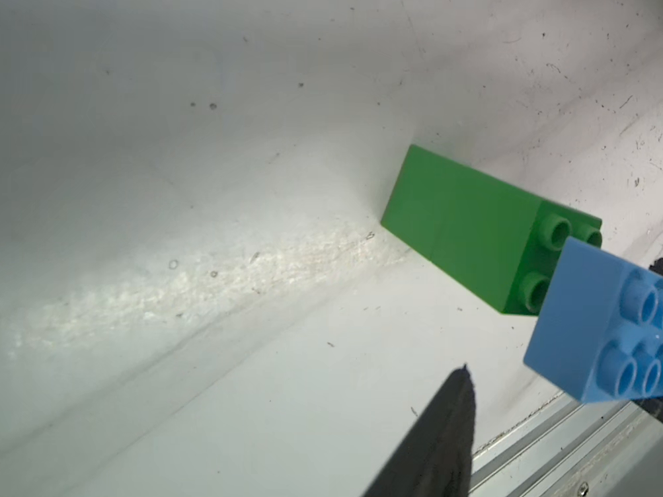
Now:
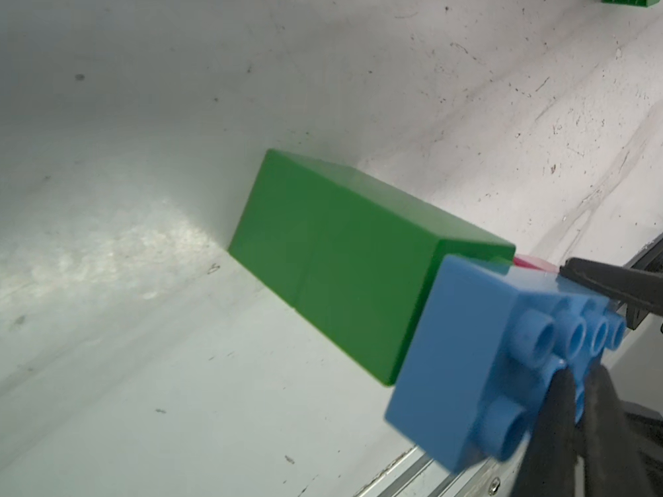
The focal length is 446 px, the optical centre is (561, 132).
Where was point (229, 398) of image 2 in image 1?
[374, 345]
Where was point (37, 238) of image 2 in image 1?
[271, 196]
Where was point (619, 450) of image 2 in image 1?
on the gripper
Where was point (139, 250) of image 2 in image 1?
[325, 214]
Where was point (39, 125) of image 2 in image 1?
[279, 117]
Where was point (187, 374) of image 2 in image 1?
[349, 318]
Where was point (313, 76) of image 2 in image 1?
[442, 88]
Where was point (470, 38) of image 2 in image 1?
[562, 60]
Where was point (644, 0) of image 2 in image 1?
out of view
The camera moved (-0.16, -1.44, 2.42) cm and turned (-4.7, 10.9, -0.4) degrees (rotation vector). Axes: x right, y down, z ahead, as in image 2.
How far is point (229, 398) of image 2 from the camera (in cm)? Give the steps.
In image 1: (374, 345)
Lens distortion: small, but non-square pixels can throw off triangulation
Depth ≈ 14.1 cm
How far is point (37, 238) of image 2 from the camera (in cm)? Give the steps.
In image 1: (271, 196)
Lens distortion: small, but non-square pixels can throw off triangulation
Depth ≈ 9.8 cm
